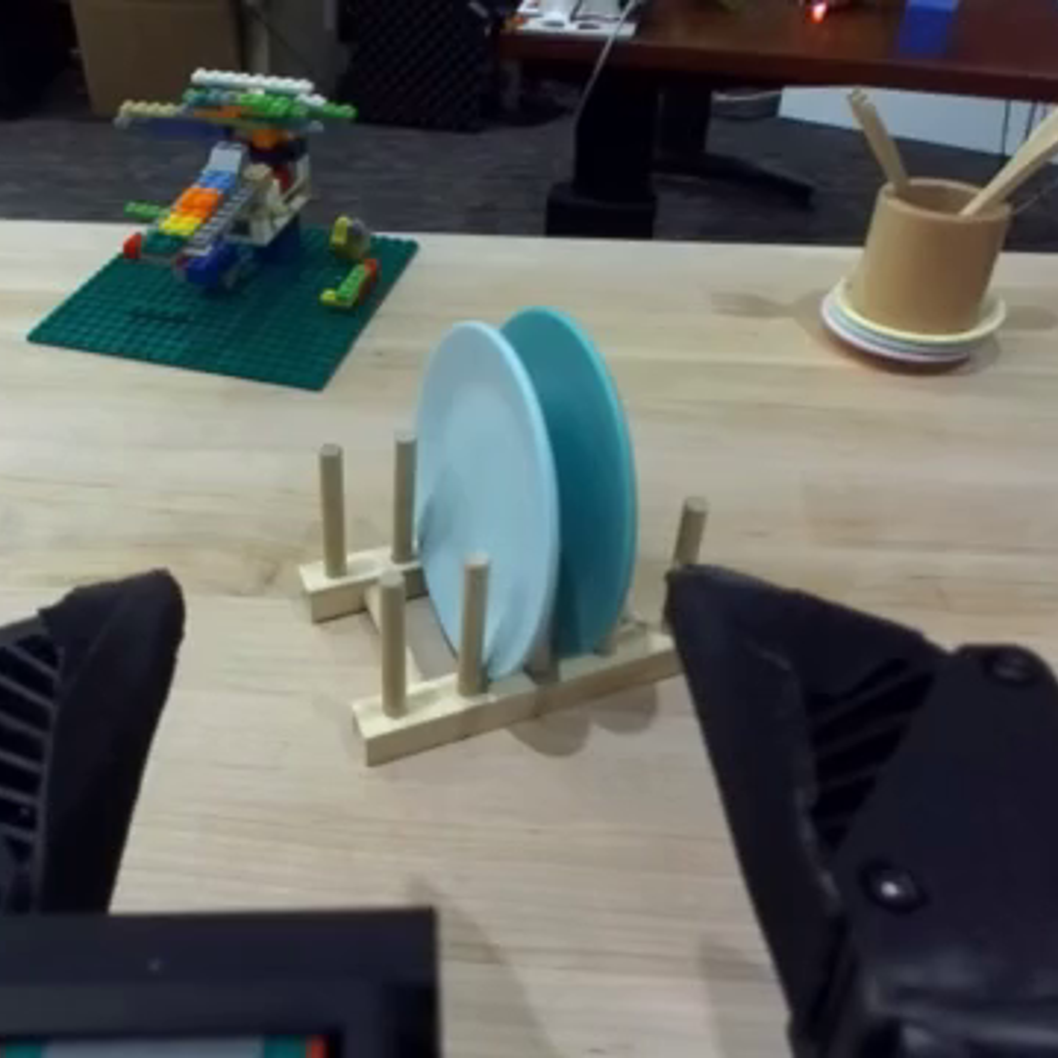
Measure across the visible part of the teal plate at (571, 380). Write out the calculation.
Physical size ≈ 10.1 cm
Edge pixels: (554, 308), (606, 636)
Apparent size = sqrt((606 - 554)^2 + (636 - 308)^2) = 332 px
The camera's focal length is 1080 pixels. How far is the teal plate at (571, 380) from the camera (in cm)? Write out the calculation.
Distance = focal length * physical size / apparent size = 1080 * 10.1 / 332 = 32.9 cm
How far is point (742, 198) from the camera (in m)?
2.660
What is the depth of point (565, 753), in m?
0.349
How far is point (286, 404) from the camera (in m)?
0.505
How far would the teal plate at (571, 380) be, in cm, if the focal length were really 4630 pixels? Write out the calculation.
Distance = focal length * physical size / apparent size = 4630 * 10.1 / 332 = 140.9 cm
